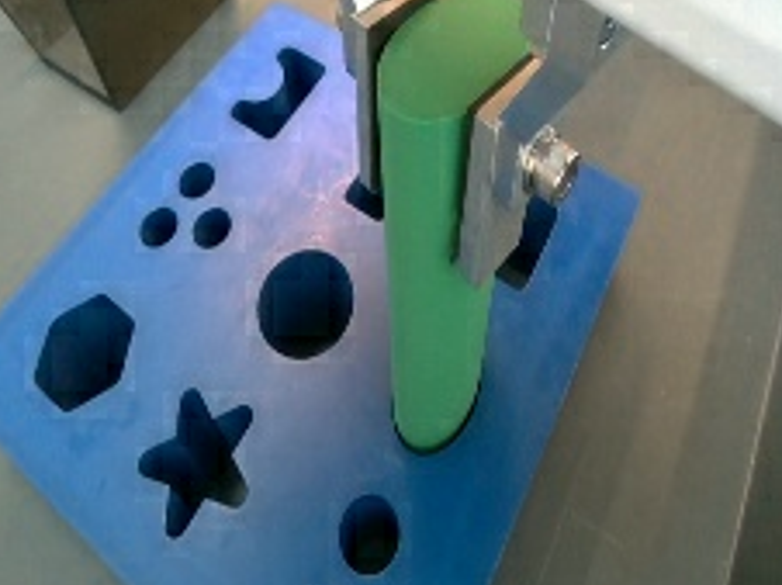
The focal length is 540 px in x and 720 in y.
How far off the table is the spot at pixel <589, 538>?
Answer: 0.0 centimeters
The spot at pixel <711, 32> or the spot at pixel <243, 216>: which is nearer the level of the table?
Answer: the spot at pixel <243, 216>
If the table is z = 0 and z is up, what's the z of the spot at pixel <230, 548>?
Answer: 5.0 centimeters
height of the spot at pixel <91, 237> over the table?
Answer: 5.0 centimeters
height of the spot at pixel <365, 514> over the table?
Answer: 3.7 centimeters
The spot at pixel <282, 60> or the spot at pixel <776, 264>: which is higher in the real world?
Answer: the spot at pixel <282, 60>
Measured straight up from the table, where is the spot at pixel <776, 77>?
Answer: 20.6 centimeters
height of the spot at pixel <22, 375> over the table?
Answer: 5.0 centimeters
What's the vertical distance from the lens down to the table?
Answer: 25.1 centimeters
